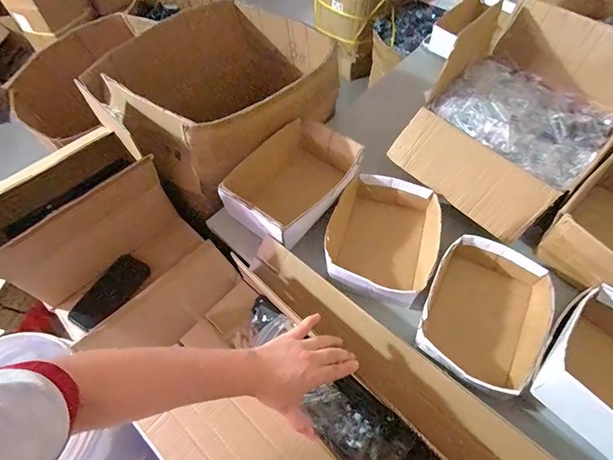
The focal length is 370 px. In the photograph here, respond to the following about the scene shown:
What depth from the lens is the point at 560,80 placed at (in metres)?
0.789

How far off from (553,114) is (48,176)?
3.277ft

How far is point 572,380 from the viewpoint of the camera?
0.476 m

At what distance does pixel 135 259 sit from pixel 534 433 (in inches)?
31.27

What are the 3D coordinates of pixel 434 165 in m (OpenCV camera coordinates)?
(0.253, -0.129, 0.728)

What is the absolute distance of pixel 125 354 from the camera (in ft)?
1.326

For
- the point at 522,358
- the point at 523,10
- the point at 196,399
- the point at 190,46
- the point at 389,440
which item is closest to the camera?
the point at 196,399

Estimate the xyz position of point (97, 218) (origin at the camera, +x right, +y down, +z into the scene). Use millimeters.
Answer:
(-405, -22, 711)

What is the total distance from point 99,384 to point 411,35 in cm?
198.3

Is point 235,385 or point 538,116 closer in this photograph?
point 235,385

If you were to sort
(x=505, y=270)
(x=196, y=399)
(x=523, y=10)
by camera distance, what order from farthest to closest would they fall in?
(x=523, y=10), (x=505, y=270), (x=196, y=399)

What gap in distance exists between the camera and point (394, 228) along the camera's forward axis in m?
0.742

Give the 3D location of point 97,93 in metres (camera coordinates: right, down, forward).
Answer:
(-0.513, -0.336, 0.902)

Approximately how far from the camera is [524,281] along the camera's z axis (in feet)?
2.191

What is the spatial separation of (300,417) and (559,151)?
26.91 inches

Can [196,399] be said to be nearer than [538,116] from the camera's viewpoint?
Yes

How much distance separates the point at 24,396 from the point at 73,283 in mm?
500

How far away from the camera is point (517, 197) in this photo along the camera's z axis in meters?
0.662

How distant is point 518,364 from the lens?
0.590 meters

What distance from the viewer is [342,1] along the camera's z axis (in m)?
1.862

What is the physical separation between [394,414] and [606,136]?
0.672 meters

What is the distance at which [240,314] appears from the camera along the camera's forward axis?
2.436ft

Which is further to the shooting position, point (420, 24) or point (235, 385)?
point (420, 24)
